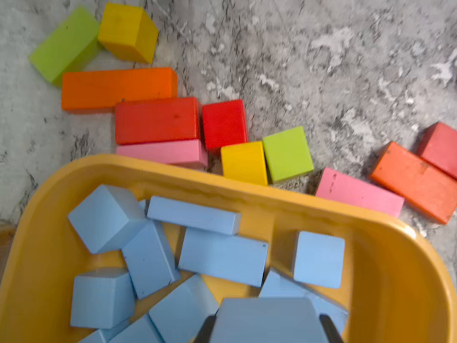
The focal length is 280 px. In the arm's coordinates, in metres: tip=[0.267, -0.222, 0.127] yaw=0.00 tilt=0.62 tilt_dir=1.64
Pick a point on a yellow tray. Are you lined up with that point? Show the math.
Yellow tray: at (431, 305)
Going straight down, the gripper lands at: (262, 328)
Error right in the image ≈ 0.089 m
Error up in the image ≈ -0.011 m (as if seen from straight overhead; perspective puts the point's pixel above the landing spot)
Image right, in the arm's axes = (cos(yaw), sin(yaw)) = (cos(0.00), sin(0.00)) = (1.000, 0.000)
Image up, in the arm's axes = (-sin(yaw), cos(yaw)) = (0.000, 1.000)
Move = error right * image right + error up * image up = 0.089 * (1.000, 0.000) + (-0.011) * (0.000, 1.000) = (0.089, -0.011) m
Goal = tip + move = (0.267, -0.222) + (0.089, -0.011) = (0.356, -0.233) m
Length of the move = sqrt(0.089^2 + (-0.011)^2) = 0.090 m
Lined up (within 0.02 m)? 0.090 >= 0.02, so no
